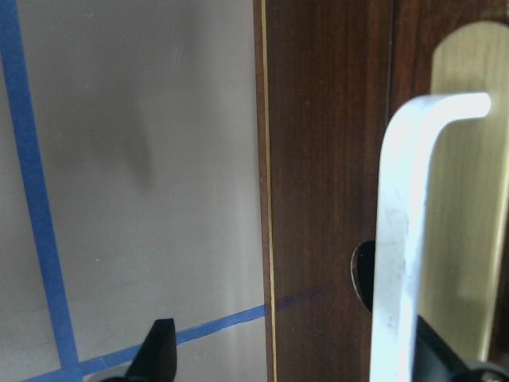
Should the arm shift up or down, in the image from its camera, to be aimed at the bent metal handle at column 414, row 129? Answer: up
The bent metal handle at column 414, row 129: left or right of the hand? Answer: right
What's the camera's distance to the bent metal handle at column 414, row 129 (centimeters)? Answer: 11.4 cm
